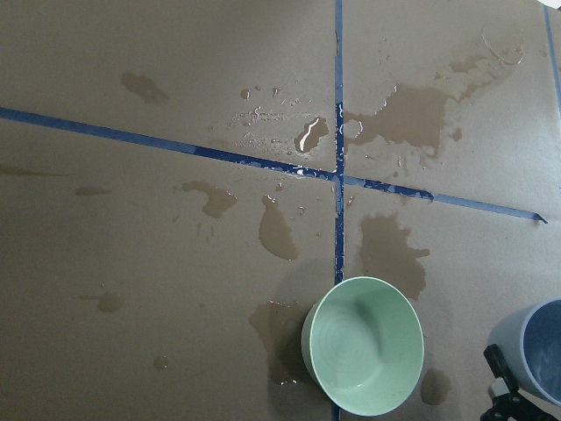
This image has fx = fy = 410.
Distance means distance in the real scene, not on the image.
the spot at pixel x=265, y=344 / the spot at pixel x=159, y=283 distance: 11.2 cm
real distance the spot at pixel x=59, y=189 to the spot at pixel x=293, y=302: 23.4 cm
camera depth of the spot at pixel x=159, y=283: 35.8 cm
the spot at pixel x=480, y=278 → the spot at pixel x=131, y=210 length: 40.4 cm
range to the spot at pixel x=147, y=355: 34.1 cm
